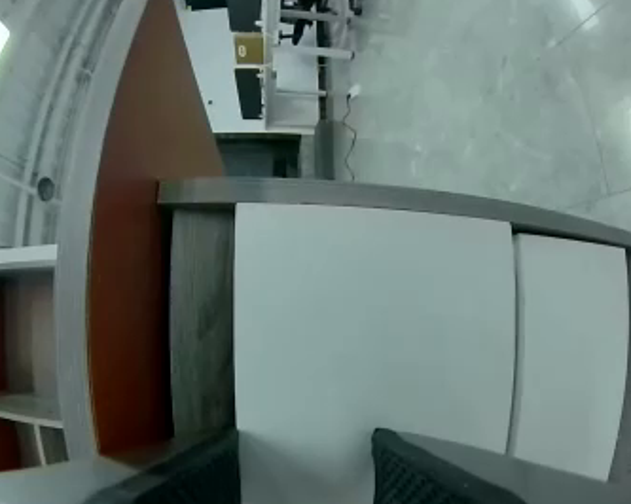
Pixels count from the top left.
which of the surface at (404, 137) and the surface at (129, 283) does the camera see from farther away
the surface at (404, 137)
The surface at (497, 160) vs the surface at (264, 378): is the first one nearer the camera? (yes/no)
no
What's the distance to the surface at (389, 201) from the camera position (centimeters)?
11.0 cm or so.
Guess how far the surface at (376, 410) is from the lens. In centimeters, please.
Its depth is about 9.4 cm.
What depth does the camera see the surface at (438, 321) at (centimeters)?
Around 10.2 cm.
